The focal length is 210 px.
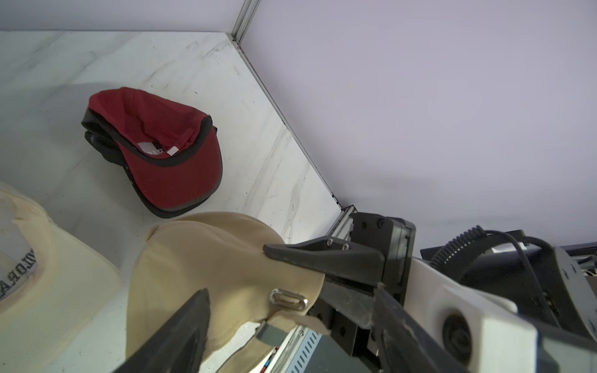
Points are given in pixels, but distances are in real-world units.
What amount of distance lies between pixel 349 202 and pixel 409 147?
288mm

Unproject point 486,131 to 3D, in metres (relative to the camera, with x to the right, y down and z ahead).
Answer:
(0.461, -0.117, 0.498)

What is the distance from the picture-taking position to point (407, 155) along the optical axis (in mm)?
622

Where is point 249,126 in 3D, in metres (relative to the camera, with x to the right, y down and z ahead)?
(-0.133, -0.165, 0.635)

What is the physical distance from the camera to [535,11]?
0.388 meters

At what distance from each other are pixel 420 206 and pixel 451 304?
2.158ft

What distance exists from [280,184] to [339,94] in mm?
324

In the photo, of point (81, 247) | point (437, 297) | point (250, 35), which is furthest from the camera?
point (250, 35)

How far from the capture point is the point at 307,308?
13.5 cm

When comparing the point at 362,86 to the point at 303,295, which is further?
the point at 362,86

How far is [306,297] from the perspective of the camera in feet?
0.445

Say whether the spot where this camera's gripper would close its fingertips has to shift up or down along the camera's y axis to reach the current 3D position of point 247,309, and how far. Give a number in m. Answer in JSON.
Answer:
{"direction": "down", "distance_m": 0.024}

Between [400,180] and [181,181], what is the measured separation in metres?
0.617

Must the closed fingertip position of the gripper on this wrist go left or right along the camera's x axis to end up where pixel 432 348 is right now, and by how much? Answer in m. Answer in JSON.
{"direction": "right", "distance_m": 0.043}

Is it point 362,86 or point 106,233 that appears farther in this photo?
point 362,86

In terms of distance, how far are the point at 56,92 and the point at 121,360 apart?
448 millimetres

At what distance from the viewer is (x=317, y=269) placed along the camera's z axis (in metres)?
0.142

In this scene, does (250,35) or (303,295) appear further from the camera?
(250,35)

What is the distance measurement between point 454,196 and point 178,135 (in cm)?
73.3

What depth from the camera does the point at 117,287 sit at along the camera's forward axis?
319 mm

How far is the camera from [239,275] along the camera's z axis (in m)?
0.135

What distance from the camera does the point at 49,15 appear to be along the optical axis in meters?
0.406

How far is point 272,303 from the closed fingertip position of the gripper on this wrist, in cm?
4.7

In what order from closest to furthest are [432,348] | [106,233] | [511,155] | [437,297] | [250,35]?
[432,348] → [437,297] → [106,233] → [511,155] → [250,35]

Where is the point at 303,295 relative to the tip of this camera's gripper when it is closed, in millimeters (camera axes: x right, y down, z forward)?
(6, 17, 40)

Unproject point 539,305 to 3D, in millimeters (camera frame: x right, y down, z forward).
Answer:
(159, 74, 135)

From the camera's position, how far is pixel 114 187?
0.385 metres
